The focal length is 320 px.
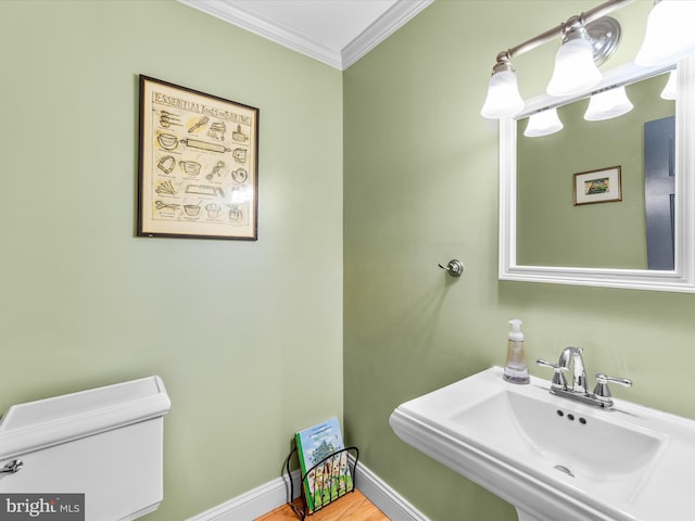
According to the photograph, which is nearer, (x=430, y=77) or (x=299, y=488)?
(x=430, y=77)

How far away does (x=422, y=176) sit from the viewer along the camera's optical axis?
141 cm

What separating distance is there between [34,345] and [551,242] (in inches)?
69.4

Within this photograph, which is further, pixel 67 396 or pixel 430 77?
pixel 430 77

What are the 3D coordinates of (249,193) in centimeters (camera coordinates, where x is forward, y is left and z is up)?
(151, 47, 32)

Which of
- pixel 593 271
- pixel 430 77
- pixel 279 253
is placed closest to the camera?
pixel 593 271

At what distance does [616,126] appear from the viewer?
0.89m

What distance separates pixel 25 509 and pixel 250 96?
1686mm

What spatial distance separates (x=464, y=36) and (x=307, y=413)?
6.23ft

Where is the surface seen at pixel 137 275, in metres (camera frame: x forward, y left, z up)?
(1.26, 0.83, -0.06)

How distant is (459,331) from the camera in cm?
127

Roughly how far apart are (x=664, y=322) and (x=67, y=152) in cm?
191

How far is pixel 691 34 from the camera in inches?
26.4

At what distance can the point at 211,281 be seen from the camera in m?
1.43

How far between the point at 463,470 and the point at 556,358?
533mm

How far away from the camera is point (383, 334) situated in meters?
1.60

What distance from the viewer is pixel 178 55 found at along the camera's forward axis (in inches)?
52.9

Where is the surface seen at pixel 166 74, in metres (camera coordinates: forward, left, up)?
(1.31, 0.75, 0.77)

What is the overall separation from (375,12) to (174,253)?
1.45 metres

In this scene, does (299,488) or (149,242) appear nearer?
(149,242)

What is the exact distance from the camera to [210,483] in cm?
142

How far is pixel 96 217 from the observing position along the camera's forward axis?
1.18m

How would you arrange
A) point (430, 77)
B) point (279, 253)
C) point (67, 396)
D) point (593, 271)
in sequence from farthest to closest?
point (279, 253) → point (430, 77) → point (67, 396) → point (593, 271)
